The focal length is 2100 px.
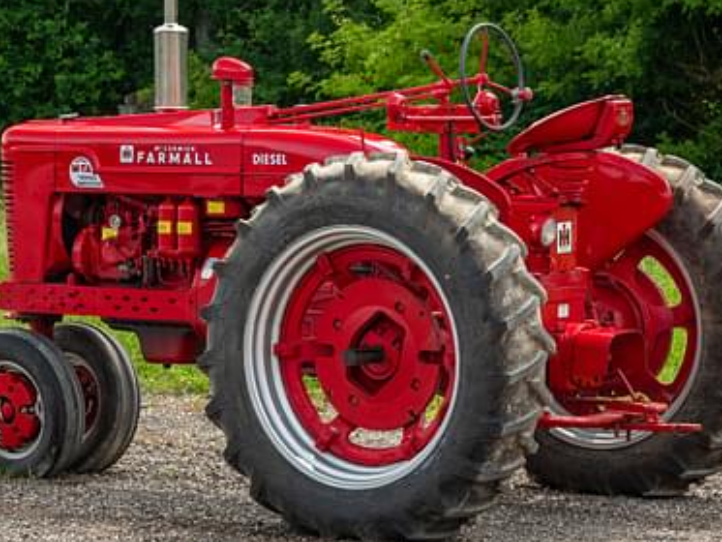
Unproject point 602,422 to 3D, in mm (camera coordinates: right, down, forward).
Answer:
(856, 538, 7443)

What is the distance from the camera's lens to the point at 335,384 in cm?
725

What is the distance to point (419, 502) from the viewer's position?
6.82 metres

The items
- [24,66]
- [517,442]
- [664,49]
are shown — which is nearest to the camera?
[517,442]

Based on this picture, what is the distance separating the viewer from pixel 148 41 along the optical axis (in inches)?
1294

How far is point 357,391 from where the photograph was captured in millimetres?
7216

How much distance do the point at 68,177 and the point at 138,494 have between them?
1.34 meters

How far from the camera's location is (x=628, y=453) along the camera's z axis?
26.5ft

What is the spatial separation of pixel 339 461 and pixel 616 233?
1.47m

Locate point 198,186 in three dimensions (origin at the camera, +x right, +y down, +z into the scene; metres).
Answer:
(-0.62, -0.32, 8.00)

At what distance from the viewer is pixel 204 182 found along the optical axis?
798cm

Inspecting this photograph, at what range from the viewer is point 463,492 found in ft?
22.2

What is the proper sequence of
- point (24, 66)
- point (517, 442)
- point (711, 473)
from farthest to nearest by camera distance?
point (24, 66)
point (711, 473)
point (517, 442)

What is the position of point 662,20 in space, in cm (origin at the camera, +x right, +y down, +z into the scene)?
(332, -275, 2310)

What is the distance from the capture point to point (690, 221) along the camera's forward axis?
26.1 ft

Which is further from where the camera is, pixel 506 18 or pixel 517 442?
pixel 506 18

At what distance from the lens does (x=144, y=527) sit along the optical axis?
7.32 metres

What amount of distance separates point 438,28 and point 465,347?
18.9 metres

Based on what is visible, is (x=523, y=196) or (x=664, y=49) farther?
(x=664, y=49)

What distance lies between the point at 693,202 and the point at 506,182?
73 cm

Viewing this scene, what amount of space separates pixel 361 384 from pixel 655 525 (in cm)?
118

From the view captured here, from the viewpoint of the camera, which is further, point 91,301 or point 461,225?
point 91,301

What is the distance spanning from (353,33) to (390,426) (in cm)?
1976
